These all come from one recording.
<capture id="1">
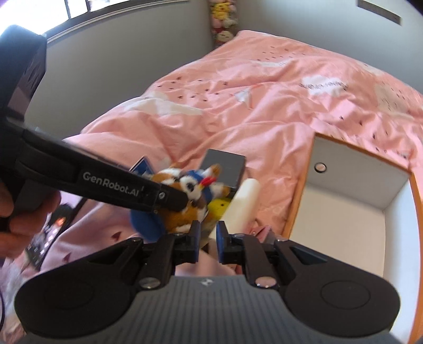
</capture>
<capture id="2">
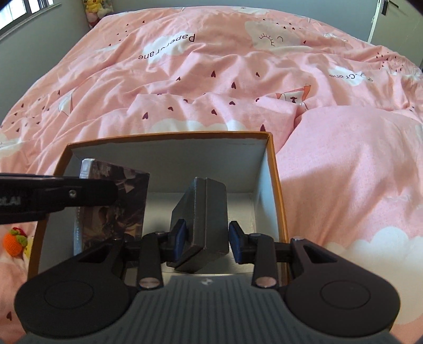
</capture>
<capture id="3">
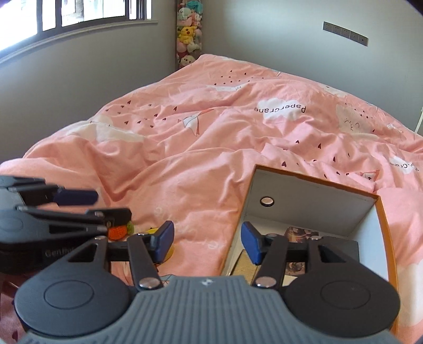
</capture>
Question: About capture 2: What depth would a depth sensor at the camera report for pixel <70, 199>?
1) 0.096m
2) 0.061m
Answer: 1

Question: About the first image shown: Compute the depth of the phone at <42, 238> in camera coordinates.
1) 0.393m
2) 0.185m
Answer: 2

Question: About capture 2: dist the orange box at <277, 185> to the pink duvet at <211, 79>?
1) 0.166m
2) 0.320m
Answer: 2

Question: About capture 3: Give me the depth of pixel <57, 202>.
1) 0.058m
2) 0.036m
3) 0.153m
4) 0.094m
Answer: 3

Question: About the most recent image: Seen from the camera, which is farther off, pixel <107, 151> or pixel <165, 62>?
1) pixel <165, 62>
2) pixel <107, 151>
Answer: 1

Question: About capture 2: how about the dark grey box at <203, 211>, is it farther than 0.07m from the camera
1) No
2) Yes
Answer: 2

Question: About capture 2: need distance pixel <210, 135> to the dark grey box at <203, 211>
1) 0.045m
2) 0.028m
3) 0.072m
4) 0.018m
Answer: 3

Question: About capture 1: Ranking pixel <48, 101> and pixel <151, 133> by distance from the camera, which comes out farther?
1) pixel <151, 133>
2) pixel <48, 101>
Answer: 2

